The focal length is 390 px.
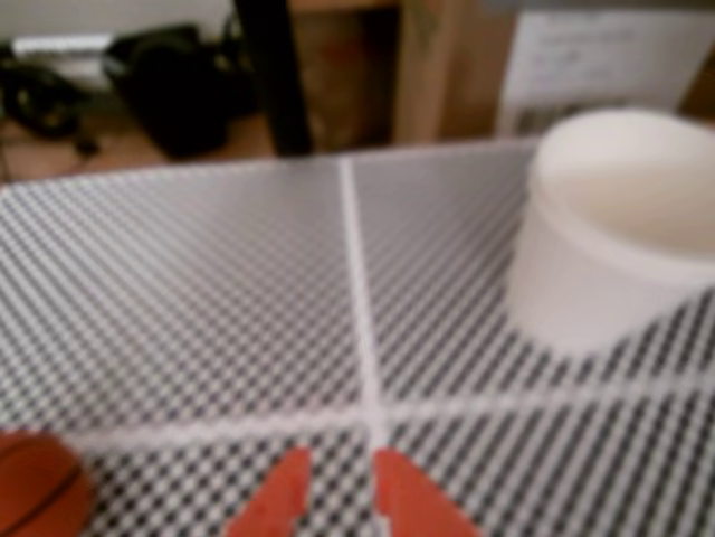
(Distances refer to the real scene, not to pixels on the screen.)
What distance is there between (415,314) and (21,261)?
232 millimetres

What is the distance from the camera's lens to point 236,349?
0.20 meters

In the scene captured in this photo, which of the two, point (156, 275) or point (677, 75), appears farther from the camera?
point (677, 75)

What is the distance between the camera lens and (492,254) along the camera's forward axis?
0.24 m

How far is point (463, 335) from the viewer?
8.18 inches

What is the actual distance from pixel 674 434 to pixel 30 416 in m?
0.31

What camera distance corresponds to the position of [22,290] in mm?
219

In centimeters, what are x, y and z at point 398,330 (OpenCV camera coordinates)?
(2.3, 3.0, 20.8)

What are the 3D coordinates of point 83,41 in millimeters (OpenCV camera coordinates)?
(-827, -705, 1165)

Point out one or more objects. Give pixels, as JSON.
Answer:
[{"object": "cup", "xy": [615, 235]}, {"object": "ball", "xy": [39, 492]}]

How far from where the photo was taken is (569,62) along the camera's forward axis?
1.290ft

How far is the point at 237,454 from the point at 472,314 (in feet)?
0.45

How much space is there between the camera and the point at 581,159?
18.7 centimetres

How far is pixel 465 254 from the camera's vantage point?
9.25 inches

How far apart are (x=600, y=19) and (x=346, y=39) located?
69.2cm

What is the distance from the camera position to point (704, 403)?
0.19 meters

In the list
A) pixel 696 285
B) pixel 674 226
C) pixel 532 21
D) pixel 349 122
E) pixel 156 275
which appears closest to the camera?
pixel 696 285

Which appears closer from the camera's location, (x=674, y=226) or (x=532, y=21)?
(x=674, y=226)
